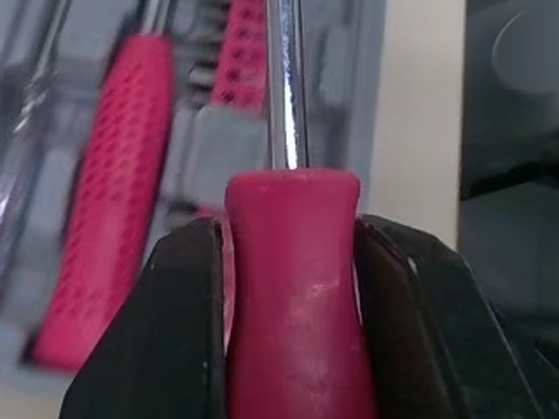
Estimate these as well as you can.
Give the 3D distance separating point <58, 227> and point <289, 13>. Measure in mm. Approx. 119 millimeters.
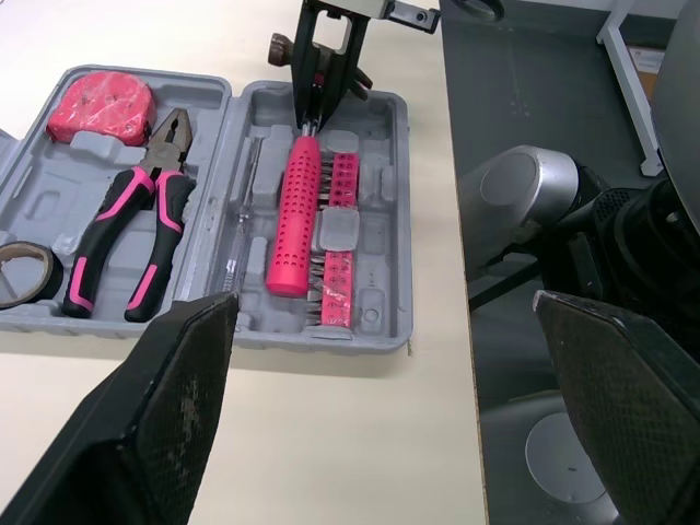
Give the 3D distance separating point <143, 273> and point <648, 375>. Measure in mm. Approx. 230 millimeters.
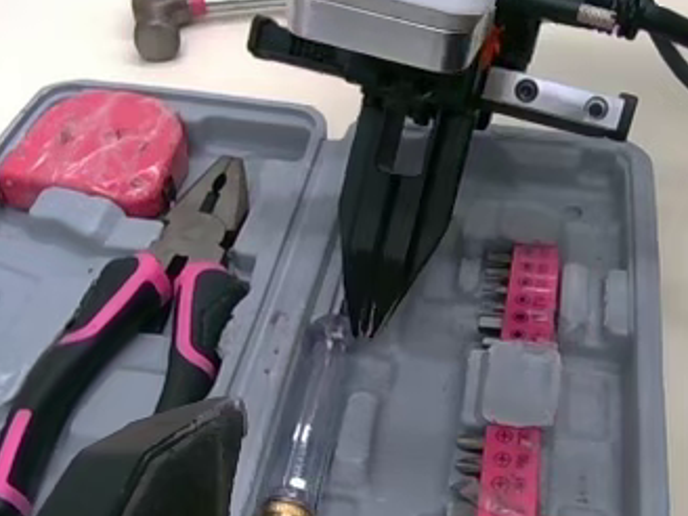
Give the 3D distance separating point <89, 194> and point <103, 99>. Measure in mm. Approx. 49 millimeters.
